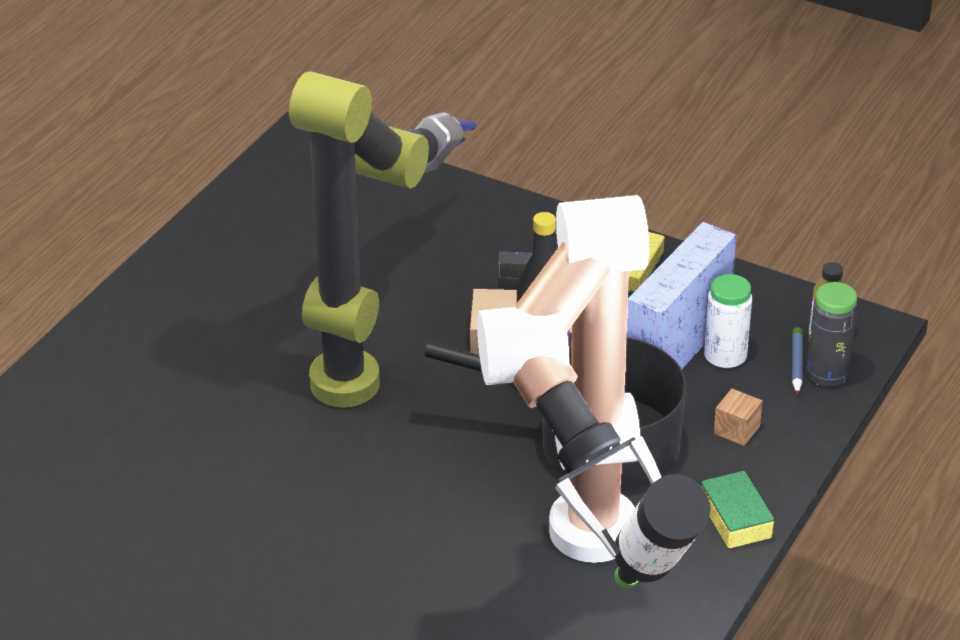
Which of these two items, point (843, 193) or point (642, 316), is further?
point (843, 193)

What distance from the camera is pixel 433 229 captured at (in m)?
3.654

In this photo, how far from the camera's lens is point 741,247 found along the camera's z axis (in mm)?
5114

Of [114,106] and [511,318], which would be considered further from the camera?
[114,106]

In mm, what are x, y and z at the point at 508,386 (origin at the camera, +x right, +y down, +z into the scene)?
(42, 97, 3364)

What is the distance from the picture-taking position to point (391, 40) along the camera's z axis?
18.916 ft

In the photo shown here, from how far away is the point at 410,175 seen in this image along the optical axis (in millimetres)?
3265

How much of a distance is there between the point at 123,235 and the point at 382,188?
1.558 m

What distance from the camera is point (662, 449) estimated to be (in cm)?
317.6

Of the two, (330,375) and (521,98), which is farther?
(521,98)

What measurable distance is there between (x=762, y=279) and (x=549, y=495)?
1.911 feet

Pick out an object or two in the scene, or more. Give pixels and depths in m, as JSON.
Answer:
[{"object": "marker", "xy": [797, 358], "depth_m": 3.384}, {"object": "bottle", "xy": [660, 529], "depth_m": 2.573}]

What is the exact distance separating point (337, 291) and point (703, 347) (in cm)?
57.8

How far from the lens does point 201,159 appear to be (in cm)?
538.0

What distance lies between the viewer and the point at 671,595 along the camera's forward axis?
3043 mm

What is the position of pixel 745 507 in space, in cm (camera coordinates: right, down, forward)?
(35.8, 25.3, 311.6)

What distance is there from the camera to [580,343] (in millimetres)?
2892

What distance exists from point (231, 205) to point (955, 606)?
1.575 meters
